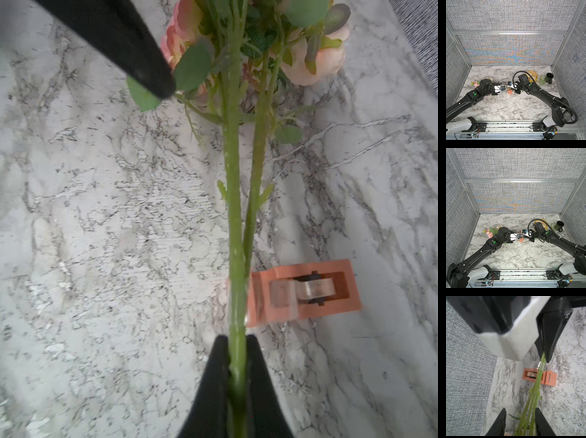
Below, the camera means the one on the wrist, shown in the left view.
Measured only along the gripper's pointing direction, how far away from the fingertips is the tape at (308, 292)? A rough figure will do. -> 10 centimeters
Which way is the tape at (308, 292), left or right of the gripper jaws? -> right
